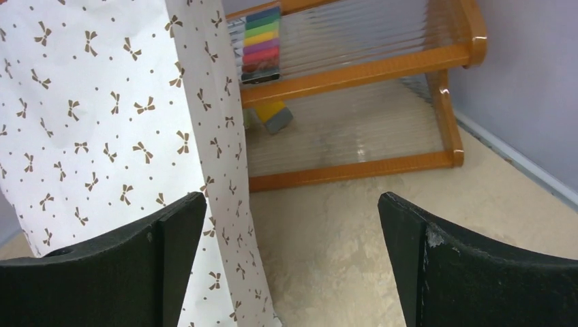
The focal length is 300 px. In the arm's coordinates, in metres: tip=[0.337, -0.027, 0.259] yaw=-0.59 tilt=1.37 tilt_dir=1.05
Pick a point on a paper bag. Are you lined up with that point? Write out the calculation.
Paper bag: at (123, 131)
Where the gripper would land, going straight down: (360, 265)
Offset right in the picture ≈ -0.145 m
Offset up in the picture ≈ 0.076 m
Picture right, in the arm's axes = (cos(yaw), sin(yaw)) = (cos(-0.59), sin(-0.59)) = (0.831, -0.556)
Picture up, in the arm's axes = (-sin(yaw), cos(yaw)) = (0.556, 0.831)
Move = offset right · picture right + offset up · picture up = -0.145 · (0.831, -0.556) + 0.076 · (0.556, 0.831) = (-0.078, 0.144) m
New position = tip + move = (0.337, -0.027) + (-0.078, 0.144) = (0.259, 0.117) m
Distance to move = √((-0.078)² + 0.144²) = 0.164 m
Lined up (within 0.02 m)? 0.164 ≥ 0.02, so no
